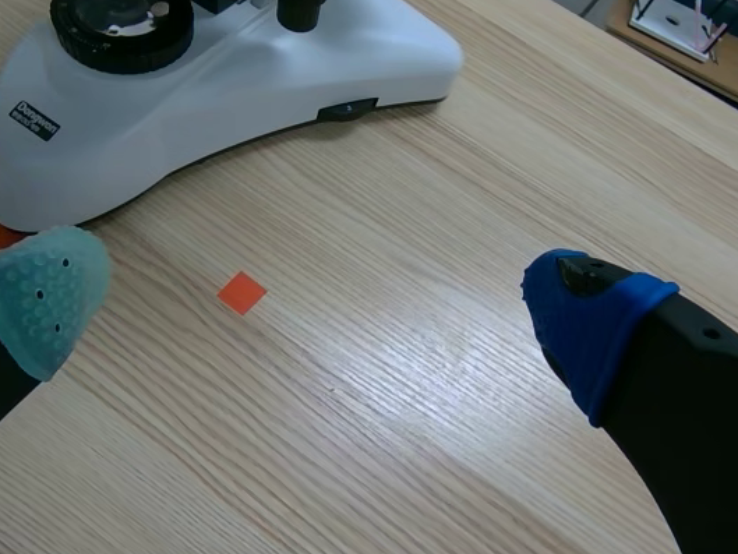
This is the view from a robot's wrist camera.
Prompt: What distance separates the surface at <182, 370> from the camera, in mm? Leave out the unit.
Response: 269

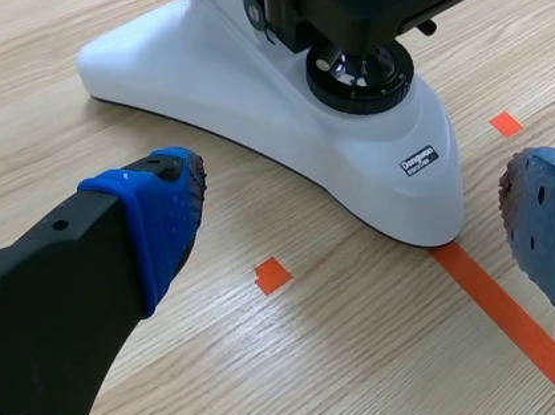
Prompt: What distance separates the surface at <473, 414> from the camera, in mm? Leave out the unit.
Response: 278

